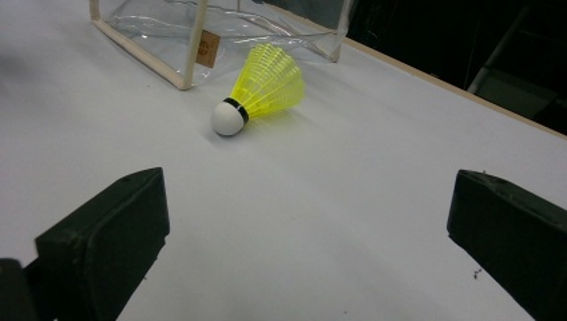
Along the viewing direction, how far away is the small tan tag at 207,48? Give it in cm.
27.1

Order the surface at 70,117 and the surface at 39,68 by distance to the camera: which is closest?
surface at 70,117

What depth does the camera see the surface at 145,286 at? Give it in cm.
14.0

